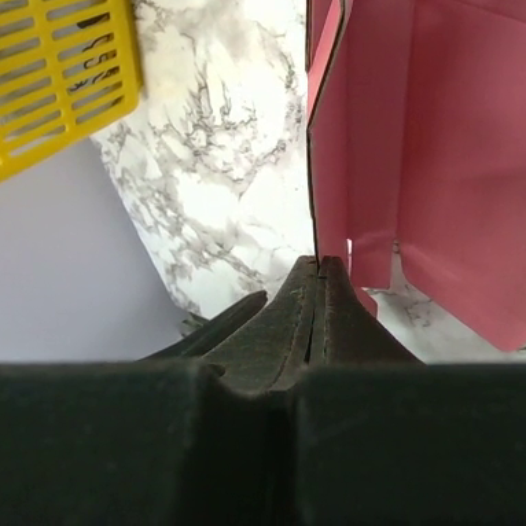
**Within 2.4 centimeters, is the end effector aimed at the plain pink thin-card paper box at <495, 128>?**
no

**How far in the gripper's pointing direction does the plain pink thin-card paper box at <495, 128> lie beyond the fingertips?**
57 millimeters

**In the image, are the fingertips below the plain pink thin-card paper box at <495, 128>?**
yes

